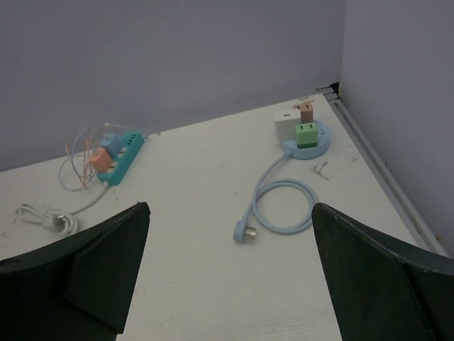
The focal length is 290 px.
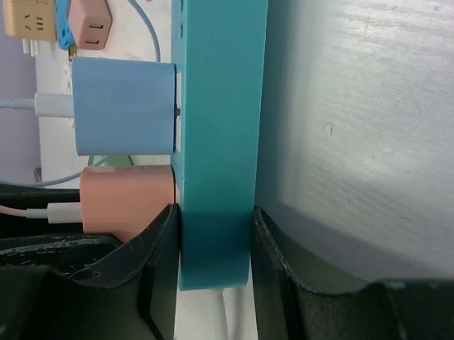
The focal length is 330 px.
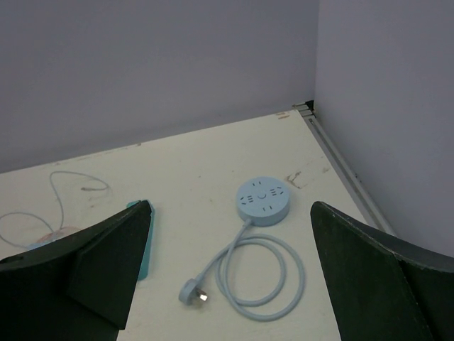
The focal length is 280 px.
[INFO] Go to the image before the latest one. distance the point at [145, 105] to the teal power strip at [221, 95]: 3.6 centimeters.
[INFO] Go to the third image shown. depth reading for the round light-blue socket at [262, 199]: 51.5 centimeters.
